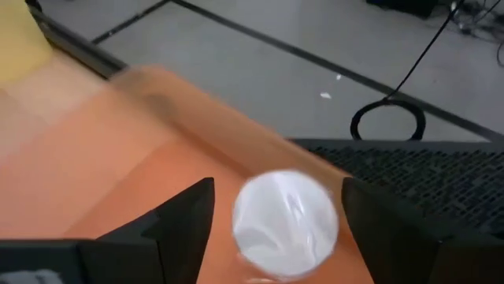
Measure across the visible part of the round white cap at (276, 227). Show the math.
Physical span ~ 4.3 cm
Edge pixels: (234, 238), (335, 213)
Span in the image = sqrt((335 - 234)**2 + (238 - 213)**2) = 104 px
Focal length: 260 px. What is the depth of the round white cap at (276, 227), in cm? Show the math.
Depth = focal length * physical span / span in the image = 260 * 4.3 / 104 = 10.8 cm
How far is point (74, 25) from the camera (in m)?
1.77
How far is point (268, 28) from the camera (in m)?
1.73
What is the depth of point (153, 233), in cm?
6.0
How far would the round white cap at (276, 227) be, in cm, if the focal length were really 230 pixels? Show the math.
Depth = focal length * physical span / span in the image = 230 * 4.3 / 104 = 9.5 cm
